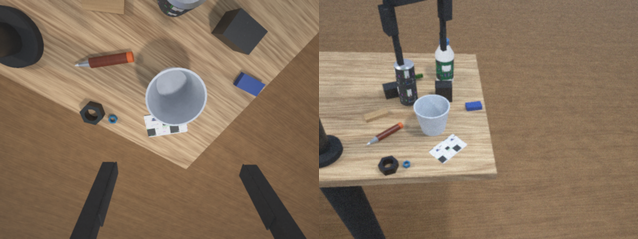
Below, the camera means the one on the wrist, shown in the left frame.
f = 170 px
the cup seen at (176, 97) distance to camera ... 33 centimetres
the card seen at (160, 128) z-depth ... 37 centimetres
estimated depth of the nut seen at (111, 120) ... 36 centimetres
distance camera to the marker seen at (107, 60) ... 29 centimetres
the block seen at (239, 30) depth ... 24 centimetres
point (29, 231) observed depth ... 162 centimetres
